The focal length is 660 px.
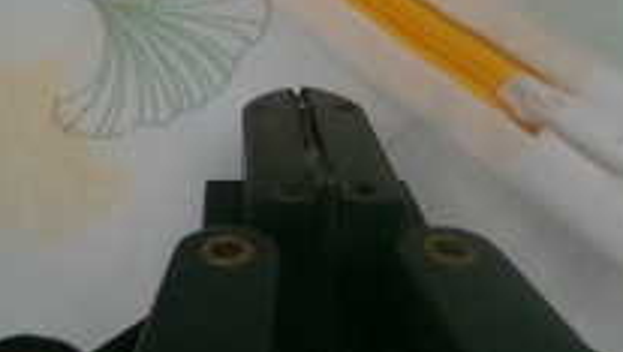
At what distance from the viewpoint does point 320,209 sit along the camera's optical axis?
72mm

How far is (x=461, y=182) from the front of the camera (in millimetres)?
112

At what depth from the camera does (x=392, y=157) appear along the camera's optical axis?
11.4 cm

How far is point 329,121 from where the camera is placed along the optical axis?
8.6cm

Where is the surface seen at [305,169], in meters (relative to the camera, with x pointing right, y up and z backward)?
(-0.001, 0.001, -0.077)

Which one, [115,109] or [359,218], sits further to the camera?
[115,109]

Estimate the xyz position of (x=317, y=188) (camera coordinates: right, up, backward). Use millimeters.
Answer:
(0, -1, -74)

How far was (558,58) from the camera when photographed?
0.119 m

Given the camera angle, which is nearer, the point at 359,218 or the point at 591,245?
the point at 359,218

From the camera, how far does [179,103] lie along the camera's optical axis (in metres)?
0.120

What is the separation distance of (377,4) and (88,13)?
0.191ft

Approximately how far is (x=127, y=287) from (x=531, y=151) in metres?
0.071

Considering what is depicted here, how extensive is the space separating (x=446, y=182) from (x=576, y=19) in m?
0.040

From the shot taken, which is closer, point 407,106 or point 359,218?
point 359,218

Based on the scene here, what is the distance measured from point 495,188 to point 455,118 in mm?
14

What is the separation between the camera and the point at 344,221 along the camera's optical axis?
0.071 m

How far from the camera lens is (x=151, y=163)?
0.117 meters

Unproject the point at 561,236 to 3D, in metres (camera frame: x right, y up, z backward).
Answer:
(0.038, -0.009, -0.108)

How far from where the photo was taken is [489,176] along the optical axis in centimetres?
11.2

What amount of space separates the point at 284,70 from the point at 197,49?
0.018 m

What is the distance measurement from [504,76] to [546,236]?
2.9 centimetres
